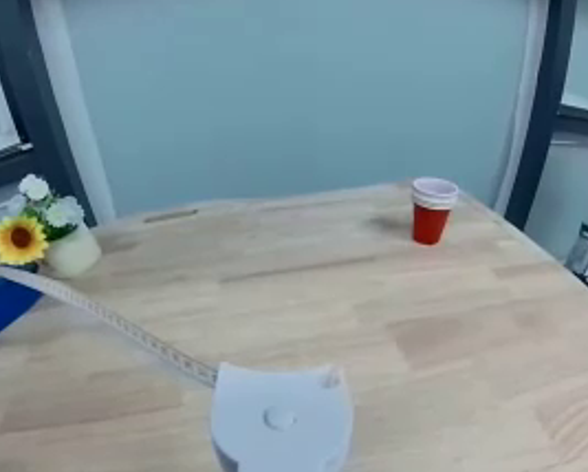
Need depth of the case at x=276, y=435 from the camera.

It's roughly 4.1 inches from the lens.

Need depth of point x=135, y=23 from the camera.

It's roughly 33.1 inches from the lens.

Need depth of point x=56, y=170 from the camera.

It's roughly 34.2 inches from the lens.

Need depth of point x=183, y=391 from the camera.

It's roughly 12.7 inches from the lens.

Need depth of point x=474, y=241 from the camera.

It's roughly 23.0 inches from the lens.

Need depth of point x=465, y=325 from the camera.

It's roughly 15.6 inches from the lens.

